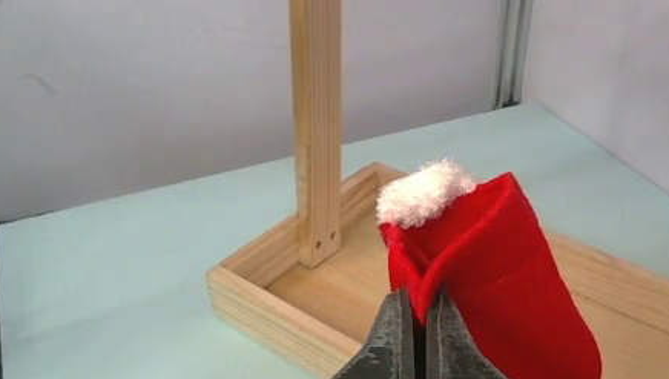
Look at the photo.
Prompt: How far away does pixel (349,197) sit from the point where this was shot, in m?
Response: Approximately 0.683 meters.

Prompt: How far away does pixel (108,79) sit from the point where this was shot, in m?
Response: Approximately 0.789 meters.

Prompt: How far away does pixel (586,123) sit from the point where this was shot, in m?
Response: Approximately 0.855 meters.

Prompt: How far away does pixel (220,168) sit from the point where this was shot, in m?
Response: Approximately 0.900 meters.

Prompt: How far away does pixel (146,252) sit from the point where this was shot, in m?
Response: Approximately 0.699 meters.

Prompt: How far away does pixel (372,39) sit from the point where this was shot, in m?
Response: Approximately 0.885 meters.

